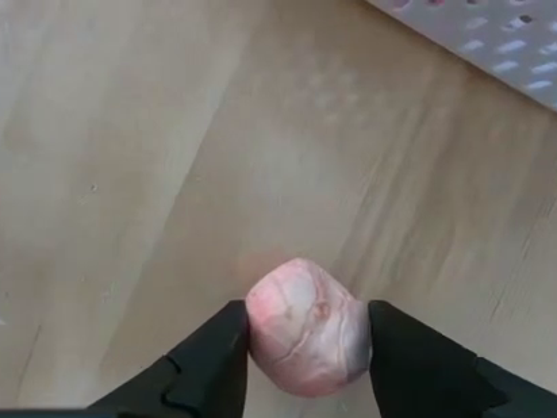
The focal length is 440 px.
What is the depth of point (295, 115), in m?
0.118
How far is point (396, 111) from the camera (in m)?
0.123
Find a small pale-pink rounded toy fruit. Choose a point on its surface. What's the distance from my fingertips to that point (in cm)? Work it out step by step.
Where the fingertips would meet: at (315, 324), depth: about 11.0 cm
Small pale-pink rounded toy fruit: at (306, 313), depth: about 9.6 cm
Forward = object depth - fingertip depth = 9.6 - 11.0 = -1.4 cm
Right of the fingertips: about -0.3 cm
Down from the fingertips: about -0.5 cm
Distance = sqrt(forward^2 + right^2 + down^2) = sqrt((-1.4)^2 + (-0.3)^2 + (-0.5)^2) = 1.5 cm
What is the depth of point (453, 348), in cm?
7.9
